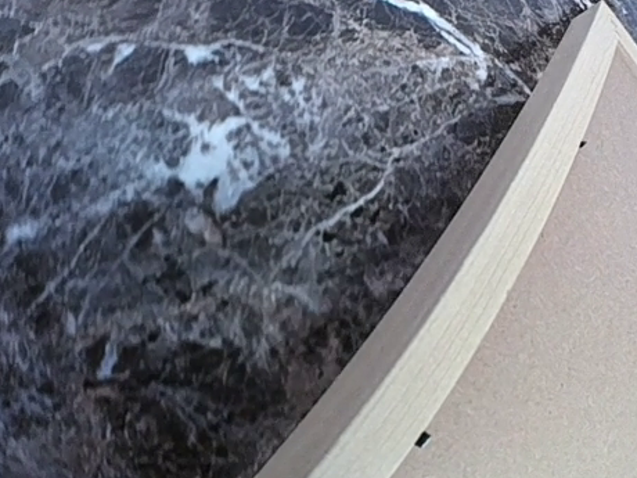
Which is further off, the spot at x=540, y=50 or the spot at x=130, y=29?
spot at x=540, y=50

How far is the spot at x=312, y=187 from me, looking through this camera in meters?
0.139

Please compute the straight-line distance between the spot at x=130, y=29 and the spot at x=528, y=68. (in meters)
0.168

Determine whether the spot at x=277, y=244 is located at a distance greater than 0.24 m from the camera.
no

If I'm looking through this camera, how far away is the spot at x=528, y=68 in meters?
0.195

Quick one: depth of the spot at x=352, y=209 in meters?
0.143

